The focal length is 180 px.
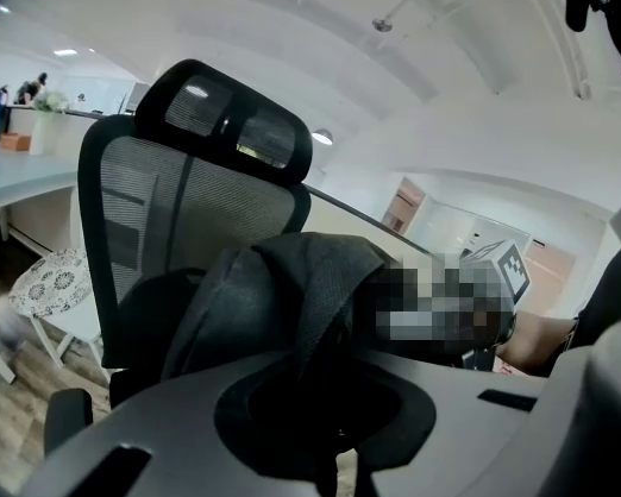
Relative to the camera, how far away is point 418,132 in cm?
251.8

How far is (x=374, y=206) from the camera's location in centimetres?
362.8

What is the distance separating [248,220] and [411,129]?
143.18 inches

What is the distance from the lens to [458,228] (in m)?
3.210

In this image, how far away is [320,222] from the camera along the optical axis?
900 millimetres

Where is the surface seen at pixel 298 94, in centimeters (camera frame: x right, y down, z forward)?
(-28.9, -342.7, 331.4)

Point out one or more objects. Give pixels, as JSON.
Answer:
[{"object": "black bag", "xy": [290, 300]}]

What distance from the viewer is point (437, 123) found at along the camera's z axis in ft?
7.114

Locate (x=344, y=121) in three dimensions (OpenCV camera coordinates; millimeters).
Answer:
(785, -3015, 3746)

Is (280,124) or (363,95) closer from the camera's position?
(280,124)

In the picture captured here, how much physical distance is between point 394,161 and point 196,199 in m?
3.553

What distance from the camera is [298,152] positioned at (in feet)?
1.259

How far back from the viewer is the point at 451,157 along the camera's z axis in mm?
1955

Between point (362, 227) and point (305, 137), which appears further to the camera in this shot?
point (362, 227)

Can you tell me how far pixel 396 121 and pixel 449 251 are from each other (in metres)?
2.914

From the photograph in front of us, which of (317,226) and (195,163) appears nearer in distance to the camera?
(195,163)

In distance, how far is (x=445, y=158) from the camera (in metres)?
2.041

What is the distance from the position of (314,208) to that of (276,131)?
52.2 cm
